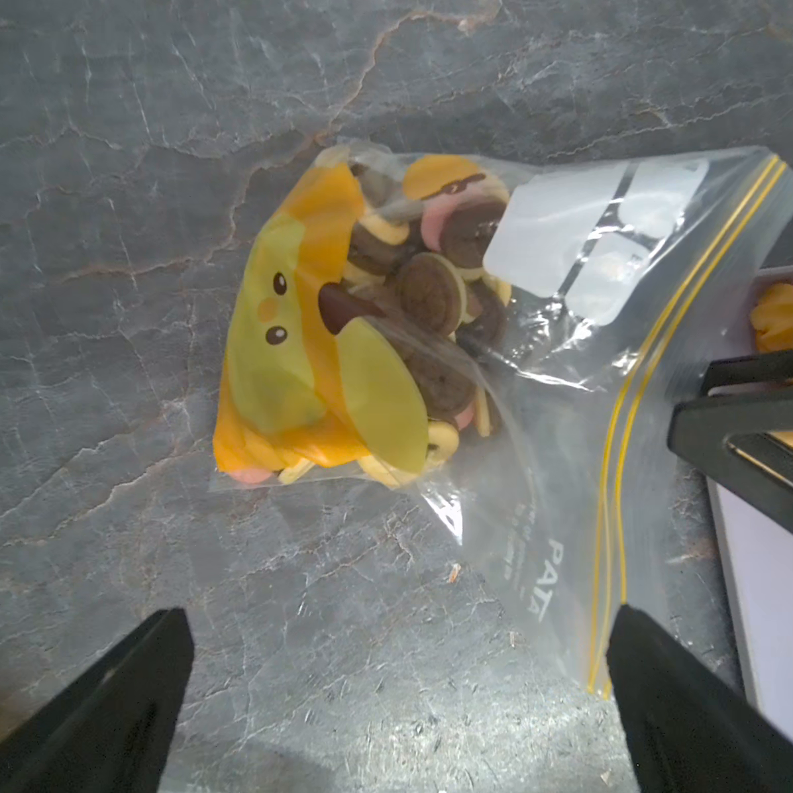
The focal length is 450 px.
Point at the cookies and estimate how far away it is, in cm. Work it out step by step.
Pixel: (432, 292)
Opposite edges: (404, 266), (461, 323)
Apparent size = sqrt((461 - 404)^2 + (323 - 266)^2) = 81 px
Physical size ≈ 2.7 cm
Depth = focal length * physical size / apparent size = 450 * 2.7 / 81 = 15.0 cm
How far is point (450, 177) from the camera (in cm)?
16.1
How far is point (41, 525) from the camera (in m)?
0.197
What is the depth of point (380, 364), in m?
0.146
